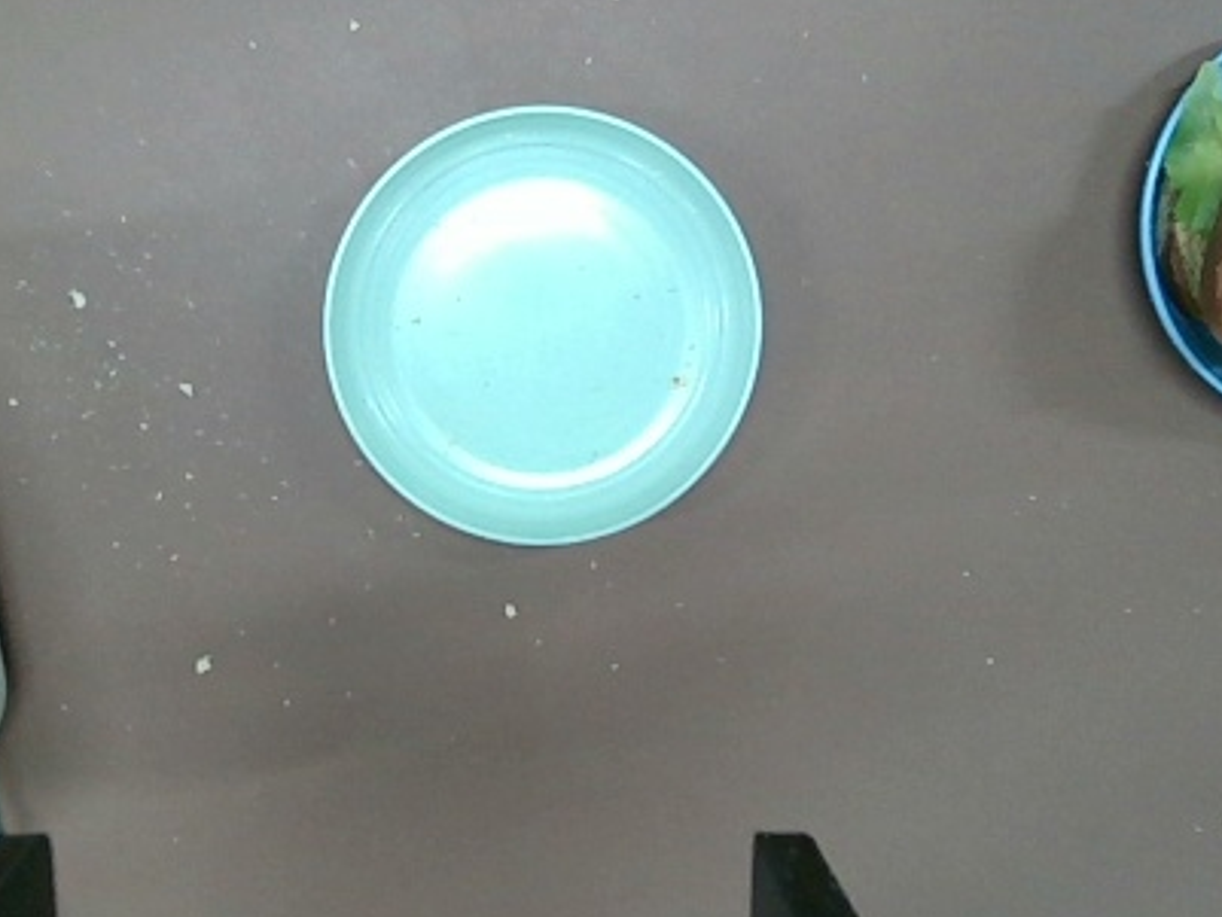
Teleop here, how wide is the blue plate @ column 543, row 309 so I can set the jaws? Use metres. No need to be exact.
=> 0.20m
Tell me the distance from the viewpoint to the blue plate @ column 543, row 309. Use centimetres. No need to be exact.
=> 55cm
